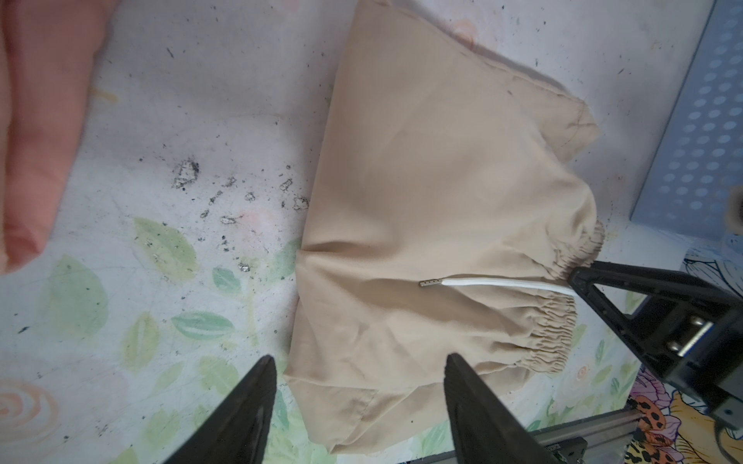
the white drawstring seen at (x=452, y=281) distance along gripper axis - 10.2 cm
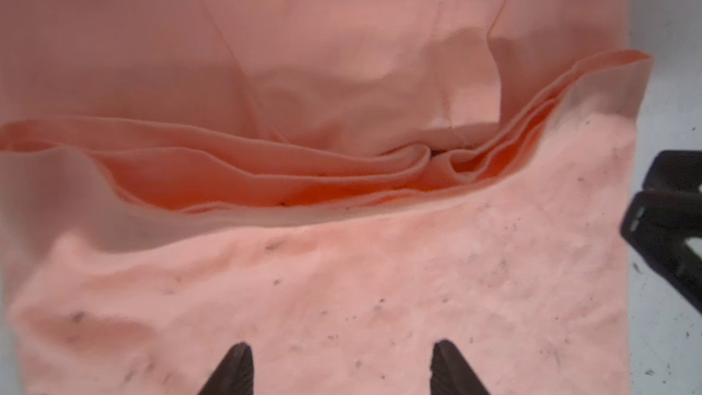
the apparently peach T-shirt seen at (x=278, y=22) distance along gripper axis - 8.2 cm
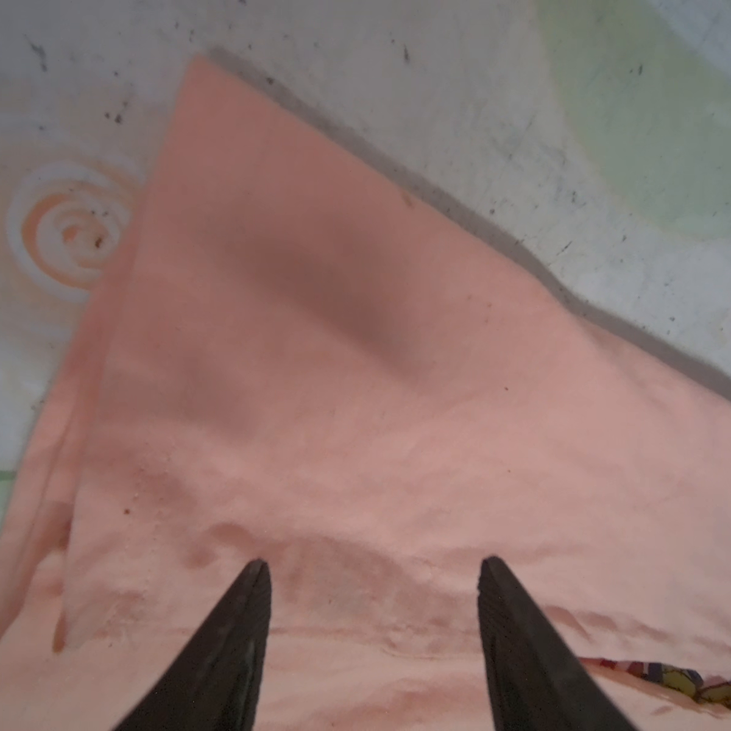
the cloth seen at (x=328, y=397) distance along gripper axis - 5.2 cm
